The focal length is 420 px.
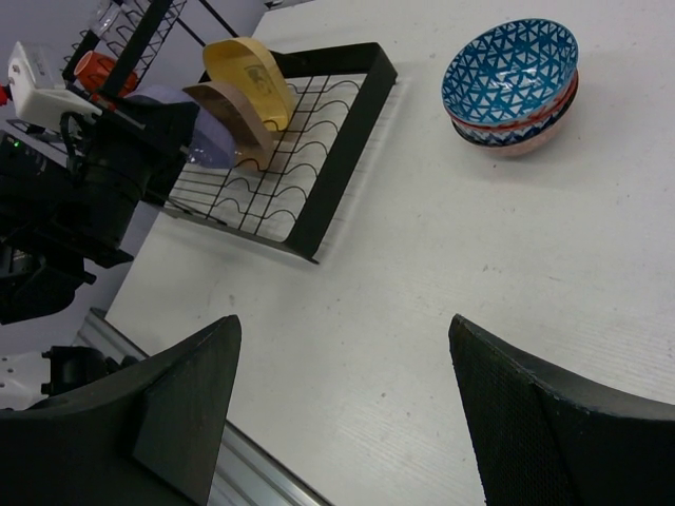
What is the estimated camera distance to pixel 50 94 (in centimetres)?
33.4

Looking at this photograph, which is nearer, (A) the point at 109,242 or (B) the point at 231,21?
(A) the point at 109,242

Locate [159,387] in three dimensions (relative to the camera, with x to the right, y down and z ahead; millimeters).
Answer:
(-39, 27, 86)

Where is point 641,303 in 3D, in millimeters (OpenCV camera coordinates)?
(232, 34, 321)

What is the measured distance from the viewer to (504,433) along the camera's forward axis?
9.5 cm

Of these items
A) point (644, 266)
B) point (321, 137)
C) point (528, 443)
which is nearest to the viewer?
point (528, 443)

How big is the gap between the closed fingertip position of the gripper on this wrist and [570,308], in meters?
0.276

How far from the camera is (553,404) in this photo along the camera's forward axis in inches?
2.88

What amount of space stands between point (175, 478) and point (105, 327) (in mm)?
749

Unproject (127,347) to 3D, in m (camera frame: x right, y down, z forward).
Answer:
(-0.358, 0.144, 0.673)

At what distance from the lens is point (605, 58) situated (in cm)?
41.3

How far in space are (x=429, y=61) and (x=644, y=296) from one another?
1.272 ft

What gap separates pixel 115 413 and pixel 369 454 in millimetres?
367

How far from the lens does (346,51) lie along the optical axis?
56.7 cm

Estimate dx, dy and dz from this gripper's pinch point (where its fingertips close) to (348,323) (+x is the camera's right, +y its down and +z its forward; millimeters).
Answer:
(4, 53, 314)

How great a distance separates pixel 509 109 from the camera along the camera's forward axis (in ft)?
1.344

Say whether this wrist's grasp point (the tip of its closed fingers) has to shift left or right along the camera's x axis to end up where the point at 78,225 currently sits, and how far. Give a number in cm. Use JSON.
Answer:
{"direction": "left", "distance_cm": 22.6}

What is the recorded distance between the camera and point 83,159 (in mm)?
361

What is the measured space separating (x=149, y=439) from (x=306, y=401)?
39.4 cm

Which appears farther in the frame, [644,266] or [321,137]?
[321,137]

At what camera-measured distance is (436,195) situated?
463 mm

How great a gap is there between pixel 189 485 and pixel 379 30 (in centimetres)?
67.3

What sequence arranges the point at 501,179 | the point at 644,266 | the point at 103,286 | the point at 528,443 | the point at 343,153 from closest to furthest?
the point at 528,443
the point at 644,266
the point at 501,179
the point at 343,153
the point at 103,286

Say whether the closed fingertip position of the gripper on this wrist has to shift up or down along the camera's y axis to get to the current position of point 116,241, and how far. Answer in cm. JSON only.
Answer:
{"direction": "up", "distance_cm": 3.4}

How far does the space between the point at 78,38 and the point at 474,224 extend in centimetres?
69.7

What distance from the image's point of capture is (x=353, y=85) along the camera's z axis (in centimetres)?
59.2
